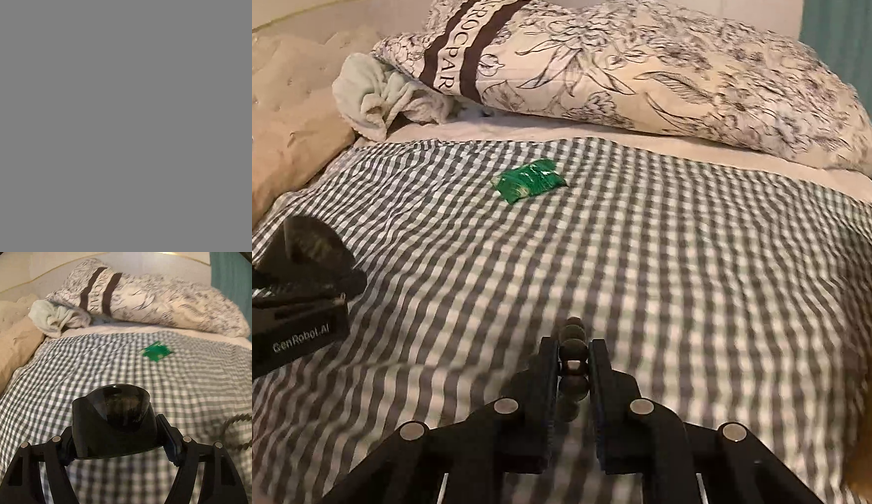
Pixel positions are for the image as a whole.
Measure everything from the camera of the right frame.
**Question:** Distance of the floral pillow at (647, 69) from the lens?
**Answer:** approx. 40.8 cm

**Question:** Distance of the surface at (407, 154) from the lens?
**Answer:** approx. 42.2 cm

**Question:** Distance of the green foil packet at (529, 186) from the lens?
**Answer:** approx. 34.8 cm

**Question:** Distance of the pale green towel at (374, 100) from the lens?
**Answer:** approx. 52.0 cm

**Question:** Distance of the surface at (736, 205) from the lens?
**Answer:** approx. 32.7 cm

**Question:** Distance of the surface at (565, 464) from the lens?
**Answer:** approx. 14.2 cm

